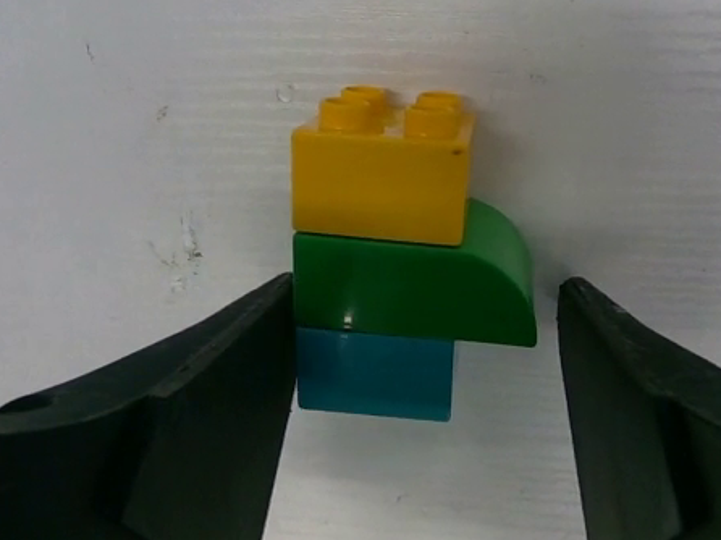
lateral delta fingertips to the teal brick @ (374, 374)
Approximately 0.4 inches to the left.

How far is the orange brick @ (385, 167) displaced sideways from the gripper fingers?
My estimate is 0.2 inches to the left.

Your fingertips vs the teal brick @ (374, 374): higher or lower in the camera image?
In the camera image, the fingertips appear higher than the teal brick @ (374, 374).

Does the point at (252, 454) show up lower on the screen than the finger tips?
Yes.

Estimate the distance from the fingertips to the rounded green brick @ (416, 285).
Approximately 1.3 inches.

